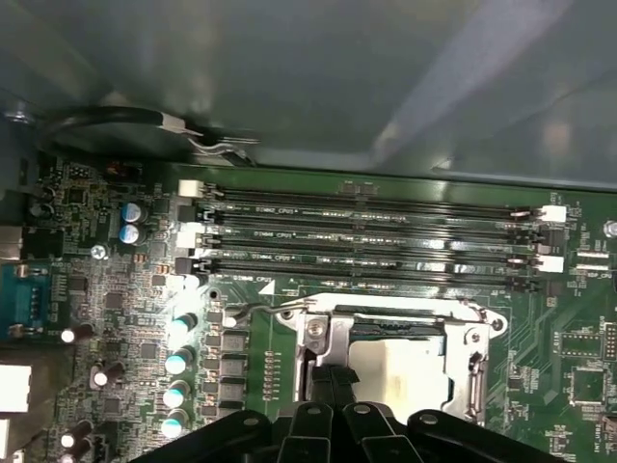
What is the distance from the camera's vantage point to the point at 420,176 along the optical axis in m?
0.169

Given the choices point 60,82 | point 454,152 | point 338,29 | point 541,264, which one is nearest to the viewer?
point 338,29

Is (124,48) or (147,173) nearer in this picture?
(124,48)

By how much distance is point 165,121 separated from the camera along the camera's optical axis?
0.120m

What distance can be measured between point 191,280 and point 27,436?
85mm

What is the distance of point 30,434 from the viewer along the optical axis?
148 mm

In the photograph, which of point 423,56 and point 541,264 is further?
point 541,264

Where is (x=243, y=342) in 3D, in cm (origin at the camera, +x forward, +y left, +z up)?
(16.0, 2.6, -4.5)

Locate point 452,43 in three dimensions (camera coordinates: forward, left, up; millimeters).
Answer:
(69, -26, 35)

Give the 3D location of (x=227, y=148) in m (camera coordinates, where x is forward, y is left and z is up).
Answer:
(0.147, 0.030, 0.034)

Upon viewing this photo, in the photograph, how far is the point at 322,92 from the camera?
0.094m

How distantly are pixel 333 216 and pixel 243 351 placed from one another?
70 millimetres

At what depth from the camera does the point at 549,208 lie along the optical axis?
0.508ft

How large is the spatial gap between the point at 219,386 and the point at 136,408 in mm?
38

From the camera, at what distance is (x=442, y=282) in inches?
6.64

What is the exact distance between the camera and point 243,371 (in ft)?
0.531

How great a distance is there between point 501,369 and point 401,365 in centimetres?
4.9

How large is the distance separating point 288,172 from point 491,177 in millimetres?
88

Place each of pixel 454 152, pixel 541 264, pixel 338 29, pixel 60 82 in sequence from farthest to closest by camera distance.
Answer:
pixel 541 264, pixel 454 152, pixel 60 82, pixel 338 29

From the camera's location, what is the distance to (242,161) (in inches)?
6.57

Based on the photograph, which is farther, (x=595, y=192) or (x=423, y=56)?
(x=595, y=192)

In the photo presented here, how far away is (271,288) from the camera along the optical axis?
6.56 inches

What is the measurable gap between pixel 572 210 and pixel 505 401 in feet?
0.301
